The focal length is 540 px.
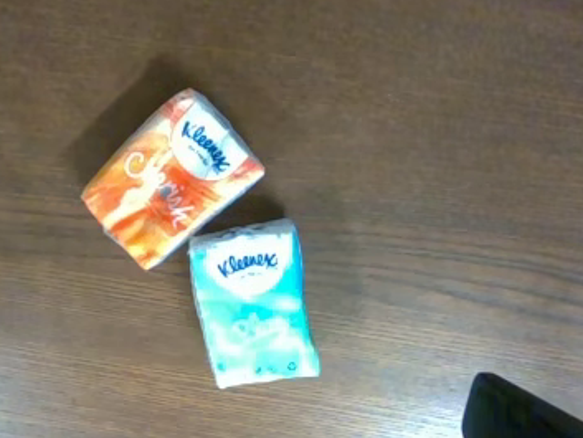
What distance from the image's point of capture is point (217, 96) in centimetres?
26.5

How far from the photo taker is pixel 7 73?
0.253 m

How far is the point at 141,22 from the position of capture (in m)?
0.255

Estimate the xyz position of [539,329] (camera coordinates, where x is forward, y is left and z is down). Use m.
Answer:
(0.301, -0.126, 0.058)

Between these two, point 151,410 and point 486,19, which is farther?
point 151,410

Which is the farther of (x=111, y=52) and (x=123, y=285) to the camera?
(x=123, y=285)

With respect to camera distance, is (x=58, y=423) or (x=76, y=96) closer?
(x=76, y=96)

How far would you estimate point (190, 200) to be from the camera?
24.8 cm

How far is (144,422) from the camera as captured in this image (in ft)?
0.968

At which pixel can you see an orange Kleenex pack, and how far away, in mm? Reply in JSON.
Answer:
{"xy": [175, 177], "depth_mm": 247}

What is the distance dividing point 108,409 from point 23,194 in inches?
5.10

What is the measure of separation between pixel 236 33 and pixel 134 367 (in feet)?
0.608

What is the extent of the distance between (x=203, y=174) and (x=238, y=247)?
0.038 metres

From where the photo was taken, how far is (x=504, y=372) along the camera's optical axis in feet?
0.999

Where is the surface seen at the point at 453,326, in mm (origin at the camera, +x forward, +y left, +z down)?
(297, -83, 56)

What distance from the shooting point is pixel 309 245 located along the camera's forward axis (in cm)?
28.3

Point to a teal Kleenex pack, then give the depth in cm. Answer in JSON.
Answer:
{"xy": [250, 303], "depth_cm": 25.4}

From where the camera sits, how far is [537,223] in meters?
0.290

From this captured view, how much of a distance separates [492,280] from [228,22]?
187 mm
